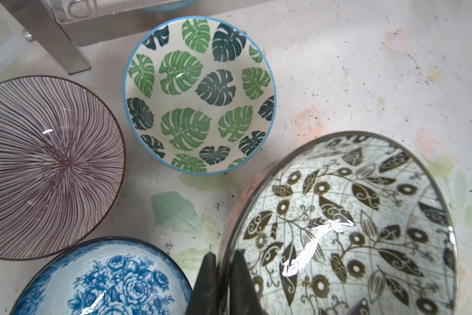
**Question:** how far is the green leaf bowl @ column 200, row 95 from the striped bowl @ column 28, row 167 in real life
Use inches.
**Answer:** 6.1

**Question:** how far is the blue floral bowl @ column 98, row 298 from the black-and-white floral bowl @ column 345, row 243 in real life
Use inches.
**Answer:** 7.4

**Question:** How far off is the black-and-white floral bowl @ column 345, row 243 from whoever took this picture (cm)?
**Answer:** 14.1

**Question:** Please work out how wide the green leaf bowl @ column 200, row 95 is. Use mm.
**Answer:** 121

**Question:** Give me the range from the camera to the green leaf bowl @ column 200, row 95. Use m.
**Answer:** 0.237

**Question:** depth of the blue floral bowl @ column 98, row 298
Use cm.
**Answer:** 19.0

